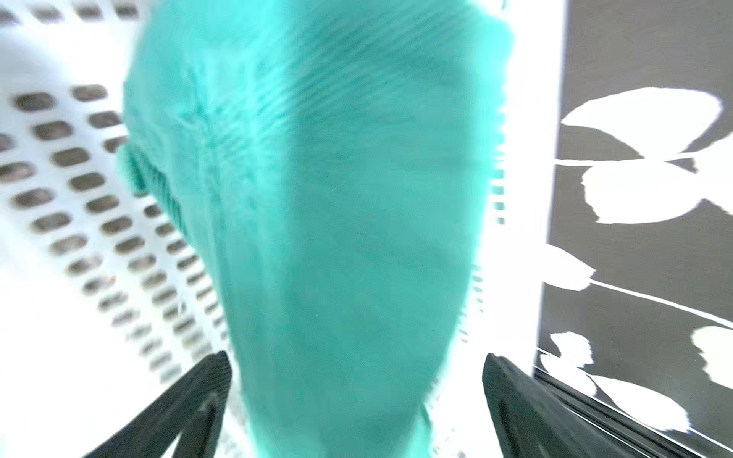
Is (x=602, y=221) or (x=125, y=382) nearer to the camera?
(x=125, y=382)

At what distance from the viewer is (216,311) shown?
15.4 centimetres

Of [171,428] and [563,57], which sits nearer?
[171,428]

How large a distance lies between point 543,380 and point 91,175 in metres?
0.693

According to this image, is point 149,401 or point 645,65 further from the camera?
point 645,65

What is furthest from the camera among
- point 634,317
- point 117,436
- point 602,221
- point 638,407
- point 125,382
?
point 638,407

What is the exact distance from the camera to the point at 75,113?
0.336ft

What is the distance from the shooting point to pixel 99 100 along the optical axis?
106 millimetres

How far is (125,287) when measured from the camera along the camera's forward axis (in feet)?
0.407

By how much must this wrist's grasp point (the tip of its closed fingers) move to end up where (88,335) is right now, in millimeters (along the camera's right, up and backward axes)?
(-127, 2, -23)

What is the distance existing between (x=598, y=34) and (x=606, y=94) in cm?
5.0

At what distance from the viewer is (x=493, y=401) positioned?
0.090m

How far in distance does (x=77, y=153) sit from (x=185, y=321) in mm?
89

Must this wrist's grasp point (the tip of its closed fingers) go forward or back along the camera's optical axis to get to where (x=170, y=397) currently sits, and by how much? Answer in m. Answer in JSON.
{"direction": "back", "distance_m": 0.023}

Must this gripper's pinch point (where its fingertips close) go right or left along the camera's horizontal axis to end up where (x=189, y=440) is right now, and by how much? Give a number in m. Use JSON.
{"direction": "left", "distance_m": 0.053}

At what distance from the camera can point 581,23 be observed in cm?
21.8

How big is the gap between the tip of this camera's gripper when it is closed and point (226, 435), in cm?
14.4

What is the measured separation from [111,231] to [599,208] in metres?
0.436

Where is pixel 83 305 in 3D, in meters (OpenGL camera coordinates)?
(-0.125, -0.035, -0.115)

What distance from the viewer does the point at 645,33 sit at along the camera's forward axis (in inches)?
7.92

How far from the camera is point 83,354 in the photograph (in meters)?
0.119

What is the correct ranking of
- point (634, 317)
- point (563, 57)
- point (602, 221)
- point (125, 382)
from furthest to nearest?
point (634, 317) → point (602, 221) → point (563, 57) → point (125, 382)

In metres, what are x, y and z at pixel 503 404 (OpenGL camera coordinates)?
(0.047, -0.056, -0.084)

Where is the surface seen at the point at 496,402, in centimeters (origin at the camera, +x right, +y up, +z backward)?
(4.6, -5.7, -8.8)

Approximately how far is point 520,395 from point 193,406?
3.84 inches

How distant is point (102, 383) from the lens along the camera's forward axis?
12.5cm

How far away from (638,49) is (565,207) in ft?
0.547
